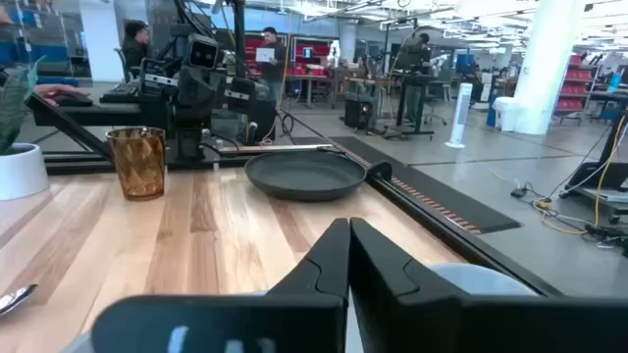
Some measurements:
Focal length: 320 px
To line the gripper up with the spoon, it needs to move 11.9 inches to the left.
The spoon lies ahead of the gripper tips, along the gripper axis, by 5.7 inches.
